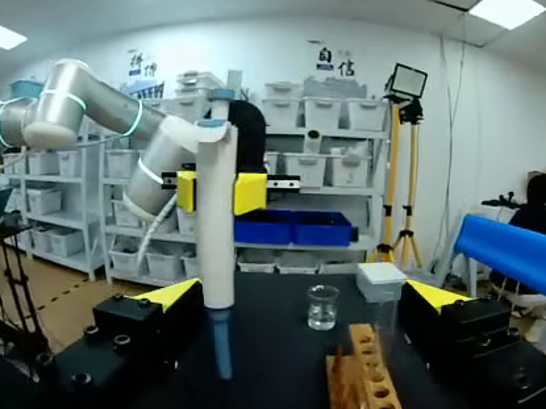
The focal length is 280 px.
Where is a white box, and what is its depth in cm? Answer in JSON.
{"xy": [305, 165], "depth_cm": 189.1}
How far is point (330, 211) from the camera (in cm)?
255.5
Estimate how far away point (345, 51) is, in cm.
244.7
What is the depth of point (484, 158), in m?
2.573
